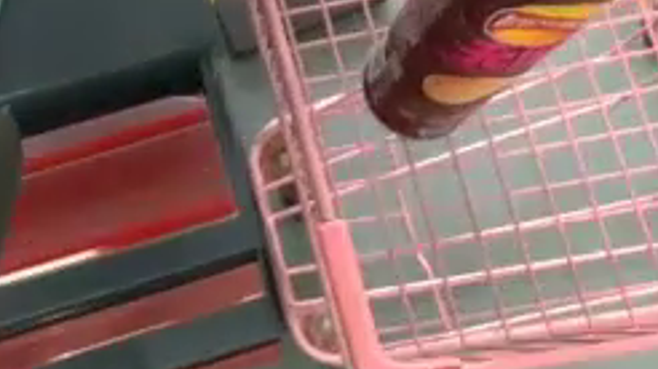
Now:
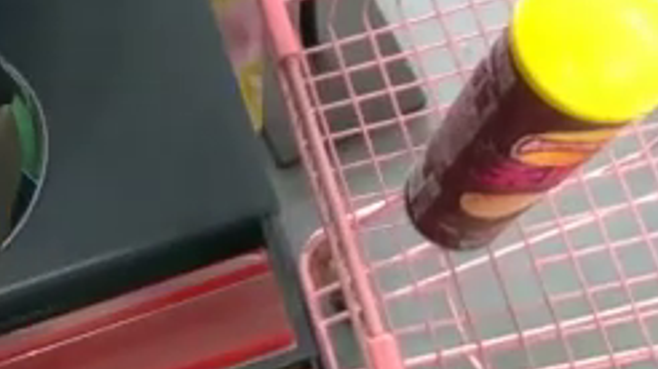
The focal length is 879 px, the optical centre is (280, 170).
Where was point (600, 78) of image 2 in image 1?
out of view
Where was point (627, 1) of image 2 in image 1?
out of view
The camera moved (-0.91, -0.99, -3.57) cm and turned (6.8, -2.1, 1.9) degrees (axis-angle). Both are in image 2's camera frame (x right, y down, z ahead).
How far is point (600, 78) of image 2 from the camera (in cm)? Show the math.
Match in image 1: out of view, so can't triangulate
Depth by eye ≈ 32.9 cm
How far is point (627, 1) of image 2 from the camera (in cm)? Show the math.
Match in image 1: out of view, so can't triangulate
Depth by eye ≈ 33.8 cm
